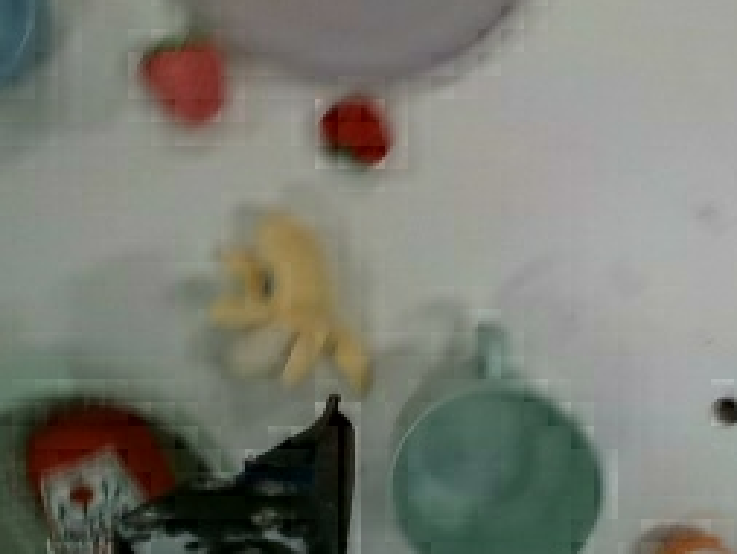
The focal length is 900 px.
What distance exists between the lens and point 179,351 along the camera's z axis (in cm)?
54.8

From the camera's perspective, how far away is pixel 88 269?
21.81 inches

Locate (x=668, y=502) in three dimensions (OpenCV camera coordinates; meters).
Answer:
(0.177, 0.133, 0.529)

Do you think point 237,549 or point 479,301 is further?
point 479,301

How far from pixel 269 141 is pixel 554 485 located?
0.887 ft

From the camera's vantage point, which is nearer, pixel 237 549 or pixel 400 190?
pixel 237 549

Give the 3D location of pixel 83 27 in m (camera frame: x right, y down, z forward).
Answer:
(-0.176, -0.154, 0.560)

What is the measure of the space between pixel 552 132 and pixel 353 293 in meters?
0.156

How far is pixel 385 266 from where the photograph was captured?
1.806ft

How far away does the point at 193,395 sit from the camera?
21.56 inches

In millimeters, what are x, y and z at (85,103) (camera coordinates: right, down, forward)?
(-175, -107, 562)

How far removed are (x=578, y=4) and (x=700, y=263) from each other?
174 mm

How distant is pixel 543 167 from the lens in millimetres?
548

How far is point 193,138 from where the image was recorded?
56.1cm

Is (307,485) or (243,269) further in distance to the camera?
(243,269)

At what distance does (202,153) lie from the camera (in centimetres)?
56.1

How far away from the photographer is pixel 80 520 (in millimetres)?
526

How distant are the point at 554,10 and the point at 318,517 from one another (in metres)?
0.490

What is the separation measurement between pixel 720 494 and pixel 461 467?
15.3 cm

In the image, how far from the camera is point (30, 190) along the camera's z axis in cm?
55.8

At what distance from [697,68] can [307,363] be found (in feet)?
0.967
